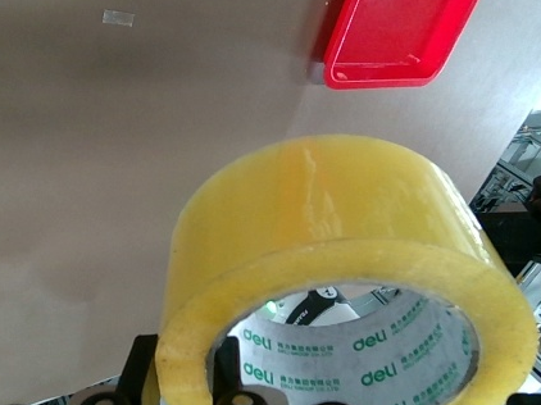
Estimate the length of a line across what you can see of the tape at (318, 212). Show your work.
Physical size ≈ 9.6 cm
Edge pixels: (166, 281), (524, 298)
Size in pixels = √((524 − 166)² + (298 − 281)²) = 358 px
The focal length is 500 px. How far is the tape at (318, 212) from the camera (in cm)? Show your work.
Distance from the camera = focal length × physical size / size in pixels = 500 × 9.6 / 358 = 13.4 cm
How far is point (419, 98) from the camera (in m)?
0.88
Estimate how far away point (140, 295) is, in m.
0.78
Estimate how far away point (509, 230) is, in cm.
30.3
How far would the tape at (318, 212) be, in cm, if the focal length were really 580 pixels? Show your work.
Distance from the camera = focal length × physical size / size in pixels = 580 × 9.6 / 358 = 15.6 cm
